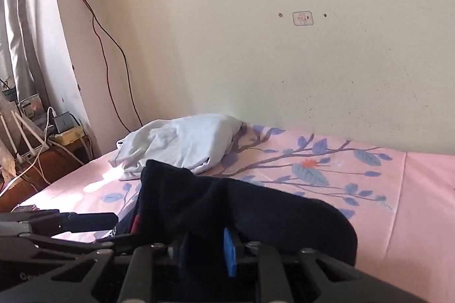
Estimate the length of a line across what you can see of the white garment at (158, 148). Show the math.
Real size ≈ 19.4 cm
Edges: (116, 154), (231, 140)
Size in pixels = √((231 − 116)² + (154 − 140)²) = 116 px
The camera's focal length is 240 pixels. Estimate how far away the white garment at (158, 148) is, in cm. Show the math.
Distance from the camera = focal length × real size / size in pixels = 240 × 19.4 / 116 = 40.1 cm
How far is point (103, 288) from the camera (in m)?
0.064
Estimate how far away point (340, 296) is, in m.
0.054
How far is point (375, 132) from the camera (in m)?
0.303
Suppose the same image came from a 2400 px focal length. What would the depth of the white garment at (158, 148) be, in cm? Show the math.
Distance from the camera = focal length × real size / size in pixels = 2400 × 19.4 / 116 = 401.4 cm
